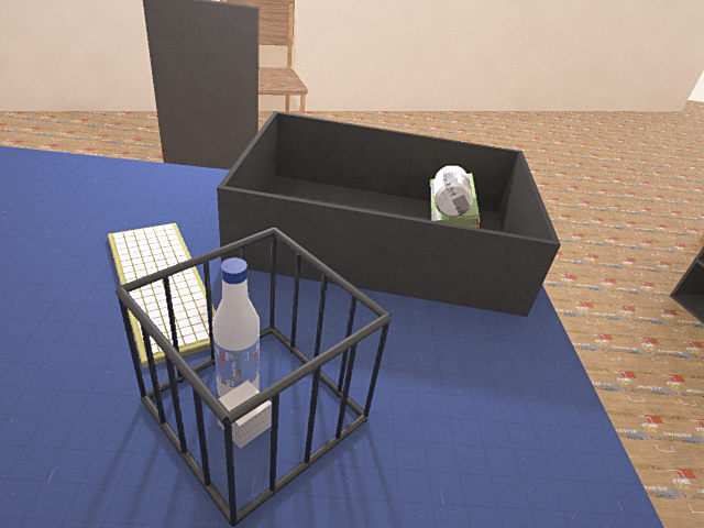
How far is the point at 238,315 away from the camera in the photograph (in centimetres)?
59.7

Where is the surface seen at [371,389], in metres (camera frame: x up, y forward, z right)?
(-0.170, 0.647, 0.026)

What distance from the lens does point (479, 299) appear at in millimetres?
909

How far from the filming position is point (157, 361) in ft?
2.377

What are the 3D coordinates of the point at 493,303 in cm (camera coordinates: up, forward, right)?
(-7.4, 90.9, 26.8)

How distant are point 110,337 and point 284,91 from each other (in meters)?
2.197

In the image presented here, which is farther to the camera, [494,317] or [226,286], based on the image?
[494,317]

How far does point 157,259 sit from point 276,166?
1.449 ft

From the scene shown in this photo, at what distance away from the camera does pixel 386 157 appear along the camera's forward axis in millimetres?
1178

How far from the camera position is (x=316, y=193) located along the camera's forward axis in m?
1.198

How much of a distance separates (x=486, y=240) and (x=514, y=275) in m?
0.094

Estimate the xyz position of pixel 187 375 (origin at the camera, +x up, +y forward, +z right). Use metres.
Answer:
(-0.108, 0.466, -0.160)

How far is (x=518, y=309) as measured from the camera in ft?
2.990

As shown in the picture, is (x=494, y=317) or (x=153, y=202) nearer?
(x=494, y=317)

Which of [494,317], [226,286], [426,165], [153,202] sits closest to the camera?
[226,286]

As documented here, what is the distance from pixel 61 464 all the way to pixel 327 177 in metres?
0.845

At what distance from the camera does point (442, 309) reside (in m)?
0.907

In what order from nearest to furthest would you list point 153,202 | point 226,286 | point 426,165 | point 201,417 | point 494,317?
point 201,417 < point 226,286 < point 494,317 < point 153,202 < point 426,165

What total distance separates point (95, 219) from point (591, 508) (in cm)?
101.9

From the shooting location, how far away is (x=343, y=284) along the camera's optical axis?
60.4 cm

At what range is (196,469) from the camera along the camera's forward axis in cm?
59.3

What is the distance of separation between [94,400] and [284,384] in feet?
1.176

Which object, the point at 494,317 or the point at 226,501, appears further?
the point at 494,317
